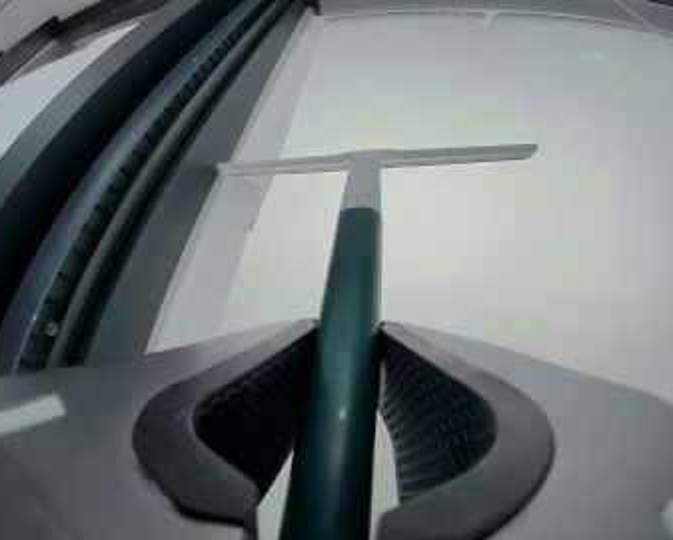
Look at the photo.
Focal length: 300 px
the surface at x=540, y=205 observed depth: 7.4 inches
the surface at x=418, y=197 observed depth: 8.2 inches
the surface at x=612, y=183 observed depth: 7.1 inches
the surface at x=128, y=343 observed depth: 6.7 inches
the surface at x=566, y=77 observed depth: 9.1 inches
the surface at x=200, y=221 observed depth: 8.8 inches
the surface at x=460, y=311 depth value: 6.8 inches
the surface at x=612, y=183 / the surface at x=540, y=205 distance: 2.9 inches
